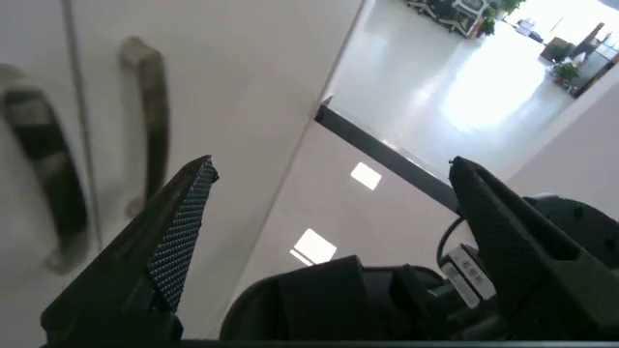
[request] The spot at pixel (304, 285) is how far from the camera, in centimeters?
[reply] 26.6 cm
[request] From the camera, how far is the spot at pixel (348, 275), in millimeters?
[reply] 271 mm
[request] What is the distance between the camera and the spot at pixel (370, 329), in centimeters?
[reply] 24.8 cm
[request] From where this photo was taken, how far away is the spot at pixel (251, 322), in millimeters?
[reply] 256 mm
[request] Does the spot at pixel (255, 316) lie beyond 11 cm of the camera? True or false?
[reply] true
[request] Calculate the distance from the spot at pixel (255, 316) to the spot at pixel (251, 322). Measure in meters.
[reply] 0.005 m
